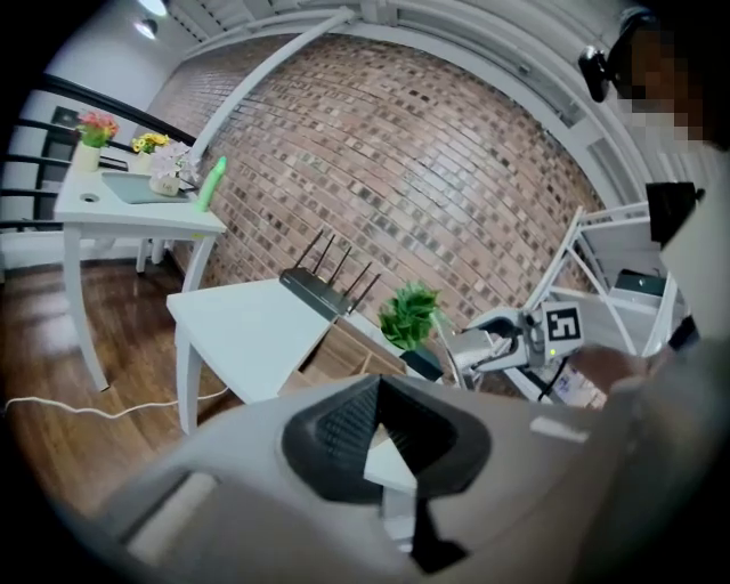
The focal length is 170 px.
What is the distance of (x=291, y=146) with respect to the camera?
698mm

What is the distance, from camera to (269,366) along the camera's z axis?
26.2 cm

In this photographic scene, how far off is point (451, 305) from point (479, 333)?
1.604ft

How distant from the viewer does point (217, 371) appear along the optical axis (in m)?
0.195

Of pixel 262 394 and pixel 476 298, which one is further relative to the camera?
pixel 476 298

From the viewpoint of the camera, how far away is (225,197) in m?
0.778

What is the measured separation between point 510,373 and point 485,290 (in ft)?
1.215

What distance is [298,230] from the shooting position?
760 mm

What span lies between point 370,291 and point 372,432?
26.39 inches

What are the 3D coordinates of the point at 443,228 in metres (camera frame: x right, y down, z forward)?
(0.320, -0.270, 0.685)

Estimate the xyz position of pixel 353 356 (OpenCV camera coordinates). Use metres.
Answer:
(-0.031, 0.129, 0.324)

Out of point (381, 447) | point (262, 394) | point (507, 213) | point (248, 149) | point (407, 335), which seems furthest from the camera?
point (248, 149)

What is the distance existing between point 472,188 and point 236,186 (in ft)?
4.108

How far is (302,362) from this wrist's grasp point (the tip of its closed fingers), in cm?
17.0

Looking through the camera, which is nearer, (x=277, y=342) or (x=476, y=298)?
(x=277, y=342)

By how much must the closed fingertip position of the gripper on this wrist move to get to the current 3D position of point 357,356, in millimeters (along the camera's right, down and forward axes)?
(-30, 75, 213)

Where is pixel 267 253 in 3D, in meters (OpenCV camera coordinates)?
(-0.519, -0.190, 0.794)

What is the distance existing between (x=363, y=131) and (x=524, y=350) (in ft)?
3.316

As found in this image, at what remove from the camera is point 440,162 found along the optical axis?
2.101ft

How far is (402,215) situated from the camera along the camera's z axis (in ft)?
2.291

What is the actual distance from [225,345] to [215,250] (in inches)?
39.02

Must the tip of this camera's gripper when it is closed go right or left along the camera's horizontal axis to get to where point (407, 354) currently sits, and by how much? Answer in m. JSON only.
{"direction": "right", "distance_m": 0.140}

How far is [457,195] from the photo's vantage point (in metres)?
0.655

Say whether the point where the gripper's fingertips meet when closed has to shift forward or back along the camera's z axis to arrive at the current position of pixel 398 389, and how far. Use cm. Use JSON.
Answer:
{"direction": "back", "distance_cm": 2.1}

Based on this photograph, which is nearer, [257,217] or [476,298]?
[476,298]

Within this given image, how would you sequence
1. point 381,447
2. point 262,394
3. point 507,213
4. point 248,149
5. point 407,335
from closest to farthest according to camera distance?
point 262,394, point 381,447, point 407,335, point 507,213, point 248,149

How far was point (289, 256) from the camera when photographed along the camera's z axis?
2.565ft
